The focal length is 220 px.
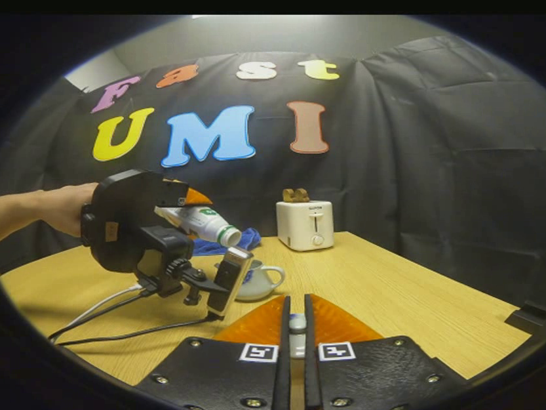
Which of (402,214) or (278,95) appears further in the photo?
(278,95)

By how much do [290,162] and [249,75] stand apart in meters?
0.497

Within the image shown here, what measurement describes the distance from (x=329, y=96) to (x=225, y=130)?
0.458 metres

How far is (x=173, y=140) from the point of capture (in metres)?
0.709

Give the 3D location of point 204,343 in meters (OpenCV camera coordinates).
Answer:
(-0.029, 0.062, 0.067)

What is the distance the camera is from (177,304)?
272mm

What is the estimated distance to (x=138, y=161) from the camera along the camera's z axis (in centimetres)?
69.3

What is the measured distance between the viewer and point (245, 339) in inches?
3.03

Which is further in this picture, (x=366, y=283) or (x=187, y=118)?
(x=187, y=118)

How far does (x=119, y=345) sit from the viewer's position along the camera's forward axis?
144 mm

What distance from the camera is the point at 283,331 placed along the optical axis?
85 millimetres

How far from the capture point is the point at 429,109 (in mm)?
561

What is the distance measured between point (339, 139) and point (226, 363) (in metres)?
0.854

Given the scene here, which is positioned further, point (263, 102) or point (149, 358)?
point (263, 102)

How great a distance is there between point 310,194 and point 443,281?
0.573m

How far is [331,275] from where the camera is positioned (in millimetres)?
358

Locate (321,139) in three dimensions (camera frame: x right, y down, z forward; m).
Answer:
(0.180, -0.288, 0.772)

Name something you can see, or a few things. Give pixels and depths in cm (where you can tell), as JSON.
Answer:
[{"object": "teapot", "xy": [259, 281], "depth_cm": 28.9}, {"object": "white toaster", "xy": [305, 224], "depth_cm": 53.7}, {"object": "bottle", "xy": [201, 222]}, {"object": "blue cloth", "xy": [249, 241], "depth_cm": 60.5}, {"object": "small pale lid knob", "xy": [297, 325], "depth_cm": 9.5}, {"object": "wooden table", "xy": [401, 294], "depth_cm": 24.2}]
